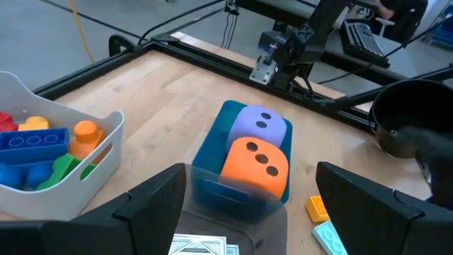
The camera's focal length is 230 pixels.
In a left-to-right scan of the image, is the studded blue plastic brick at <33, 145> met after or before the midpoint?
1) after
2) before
2
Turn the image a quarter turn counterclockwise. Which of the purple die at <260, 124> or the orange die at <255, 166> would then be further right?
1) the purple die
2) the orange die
2
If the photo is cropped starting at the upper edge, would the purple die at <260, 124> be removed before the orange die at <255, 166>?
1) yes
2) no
1
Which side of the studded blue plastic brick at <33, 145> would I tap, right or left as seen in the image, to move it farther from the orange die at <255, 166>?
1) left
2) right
2
